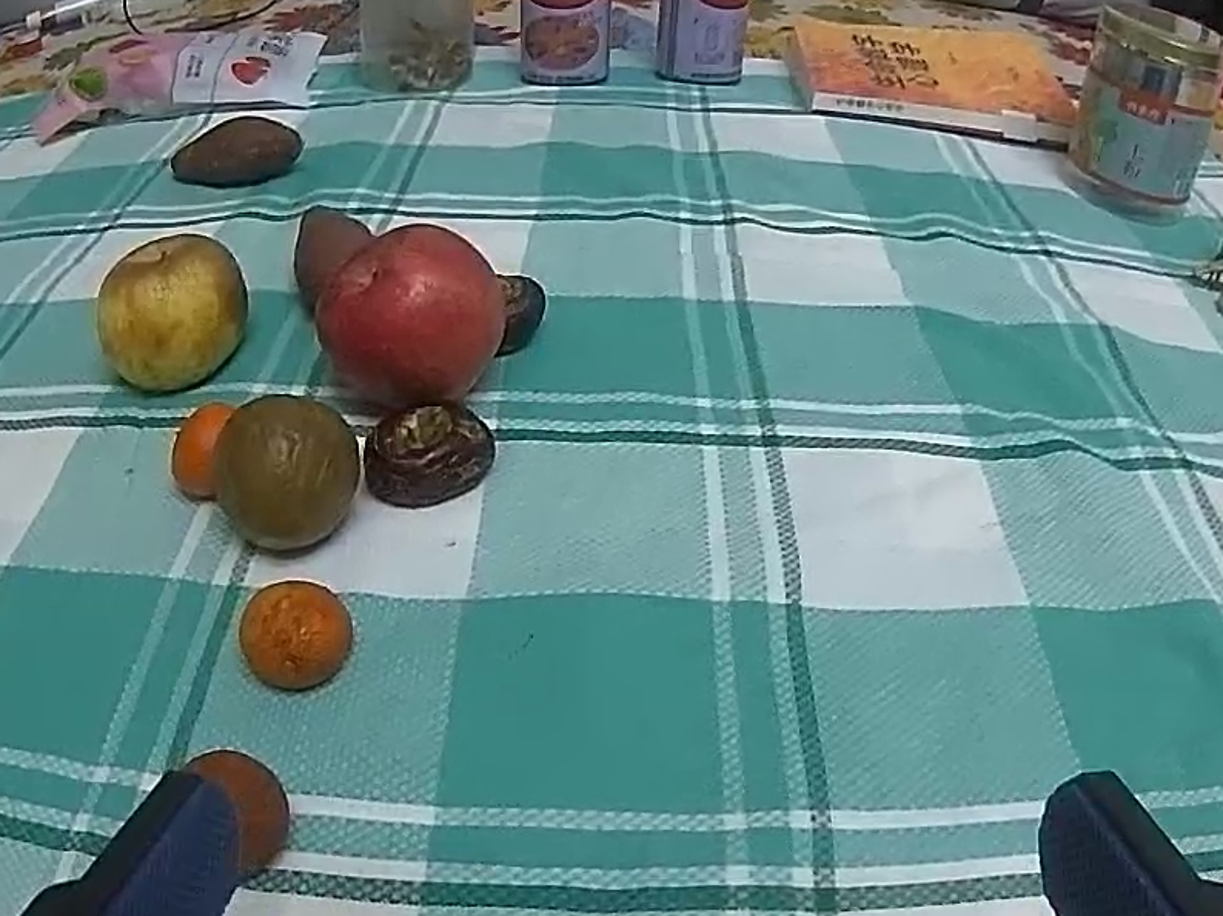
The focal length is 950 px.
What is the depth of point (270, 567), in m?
0.290
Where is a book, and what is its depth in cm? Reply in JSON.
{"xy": [974, 83], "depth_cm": 61.3}
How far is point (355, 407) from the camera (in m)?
0.351
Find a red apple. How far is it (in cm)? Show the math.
Location: (408, 319)
Endpoints: (360, 393), (464, 238)
Size in pixels = sqrt((464 - 360)^2 + (393 - 238)^2) = 187 px
True size ≈ 6.5 cm
Depth = focal length * true size / size in pixels = 950 * 6.5 / 187 = 33.0 cm
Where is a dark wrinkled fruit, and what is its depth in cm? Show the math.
Location: (427, 451)
Endpoints: (429, 405), (429, 505)
Size in pixels = 505 - 405 = 100 px
True size ≈ 3.3 cm
Depth = focal length * true size / size in pixels = 950 * 3.3 / 100 = 31.4 cm
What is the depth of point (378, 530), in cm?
30.3
